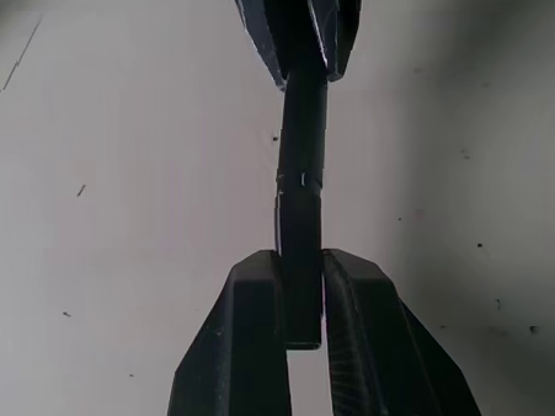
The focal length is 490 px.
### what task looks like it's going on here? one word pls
Gripping

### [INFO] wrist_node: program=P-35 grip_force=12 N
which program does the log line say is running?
The log line gives the program as P-35.

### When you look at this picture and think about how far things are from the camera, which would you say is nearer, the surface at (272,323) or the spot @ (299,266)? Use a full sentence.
The surface at (272,323) and the spot @ (299,266) differ in depth, and the closer of them is the surface at (272,323).

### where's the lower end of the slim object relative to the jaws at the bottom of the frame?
Its lower end is between the two bottom jaws.

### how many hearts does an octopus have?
Three hearts

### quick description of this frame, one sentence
Dark gripper jaws at the bottom and similar dark jaws at the top are at either end of a slim black marker-like object, over a pale surface with scattered dark specks.

